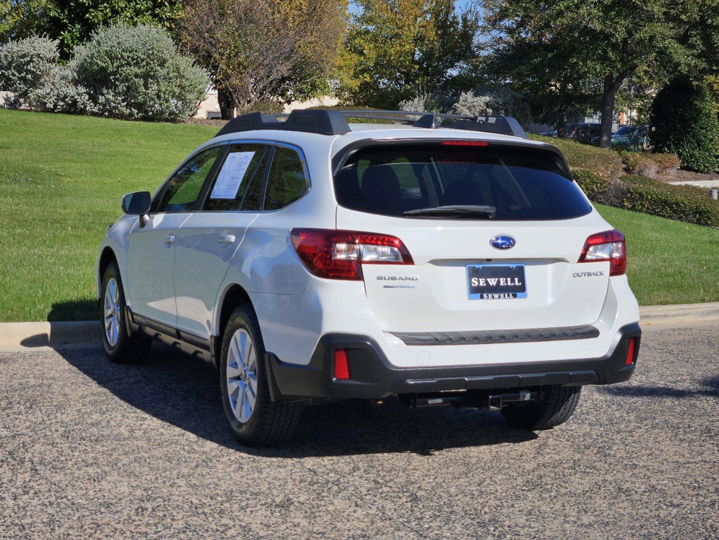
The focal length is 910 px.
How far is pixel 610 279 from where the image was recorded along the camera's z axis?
4.96 metres

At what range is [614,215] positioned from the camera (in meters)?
18.6

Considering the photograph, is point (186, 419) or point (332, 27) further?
point (332, 27)

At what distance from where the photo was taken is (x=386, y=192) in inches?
183

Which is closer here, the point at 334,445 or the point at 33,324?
the point at 334,445

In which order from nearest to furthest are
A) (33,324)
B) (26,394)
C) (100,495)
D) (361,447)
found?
(100,495)
(361,447)
(26,394)
(33,324)

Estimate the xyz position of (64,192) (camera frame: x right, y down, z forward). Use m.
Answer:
(-5.18, -1.35, 16.03)

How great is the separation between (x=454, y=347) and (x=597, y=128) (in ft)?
156

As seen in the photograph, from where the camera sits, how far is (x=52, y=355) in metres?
7.61

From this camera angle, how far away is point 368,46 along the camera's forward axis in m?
50.1

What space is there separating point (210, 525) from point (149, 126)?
76.4ft

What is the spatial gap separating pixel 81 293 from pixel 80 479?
5.17 meters

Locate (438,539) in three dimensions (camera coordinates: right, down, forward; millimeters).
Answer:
(338, 1157, 3932)

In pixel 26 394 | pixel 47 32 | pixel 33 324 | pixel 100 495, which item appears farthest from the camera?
pixel 47 32

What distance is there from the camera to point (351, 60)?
159 feet

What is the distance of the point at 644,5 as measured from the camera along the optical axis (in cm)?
3384

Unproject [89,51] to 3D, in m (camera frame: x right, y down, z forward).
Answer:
(-8.25, -6.68, 27.97)

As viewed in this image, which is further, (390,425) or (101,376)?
(101,376)

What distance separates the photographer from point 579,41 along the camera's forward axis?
120 feet

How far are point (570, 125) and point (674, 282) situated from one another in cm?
4332

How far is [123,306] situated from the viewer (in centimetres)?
705

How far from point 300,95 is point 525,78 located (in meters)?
11.1

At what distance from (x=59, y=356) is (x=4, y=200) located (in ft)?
27.2
